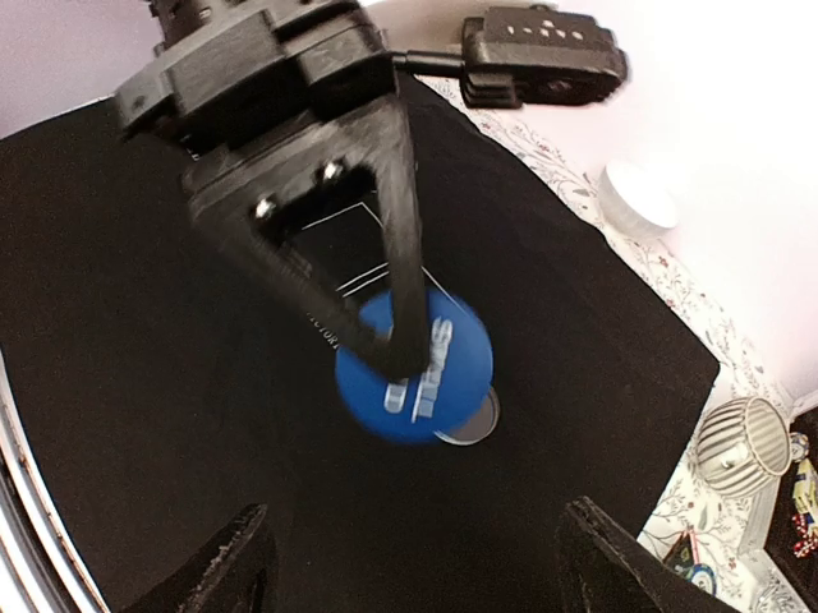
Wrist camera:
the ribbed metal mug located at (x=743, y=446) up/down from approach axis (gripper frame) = down by 15.4 cm
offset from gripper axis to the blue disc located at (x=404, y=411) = left by 0.3 cm, then up by 1.1 cm
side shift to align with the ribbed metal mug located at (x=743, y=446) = right by 29.5 cm
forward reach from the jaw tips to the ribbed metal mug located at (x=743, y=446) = 15.0 cm
